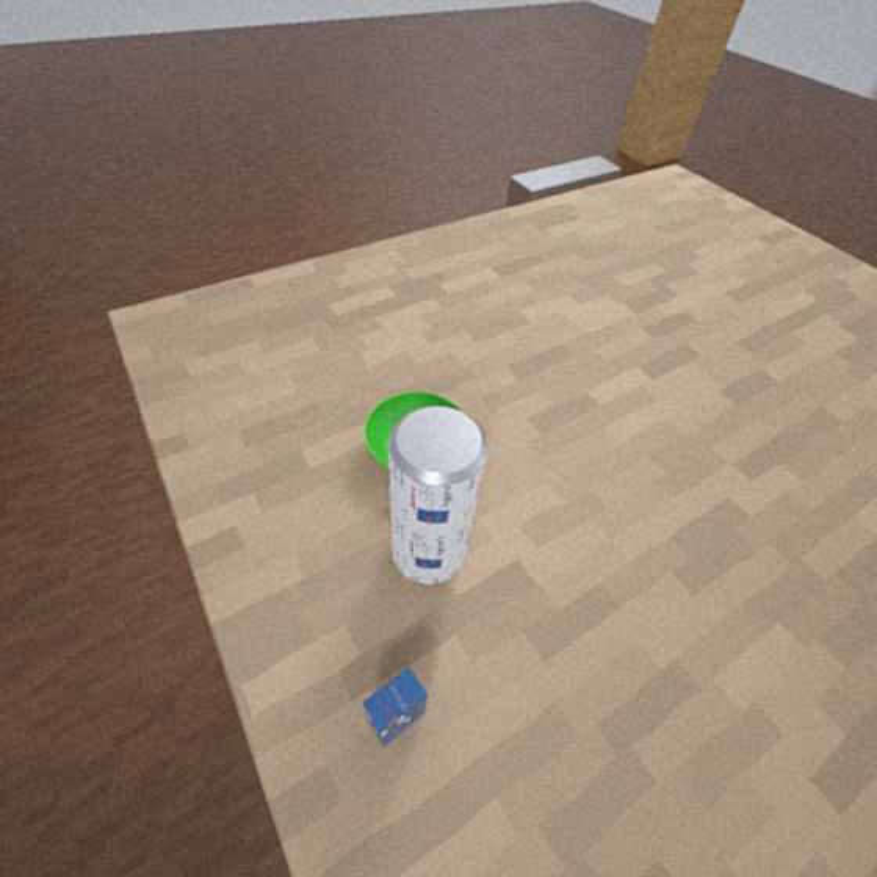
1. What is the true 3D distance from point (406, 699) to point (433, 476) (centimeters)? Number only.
11.8
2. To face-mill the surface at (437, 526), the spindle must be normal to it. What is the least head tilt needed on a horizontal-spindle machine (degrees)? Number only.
0
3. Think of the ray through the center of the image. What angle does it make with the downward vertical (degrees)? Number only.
39
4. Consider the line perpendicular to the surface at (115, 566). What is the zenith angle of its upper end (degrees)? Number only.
0
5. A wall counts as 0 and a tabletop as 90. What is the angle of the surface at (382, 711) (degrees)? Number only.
90
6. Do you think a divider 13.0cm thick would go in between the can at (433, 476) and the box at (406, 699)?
no
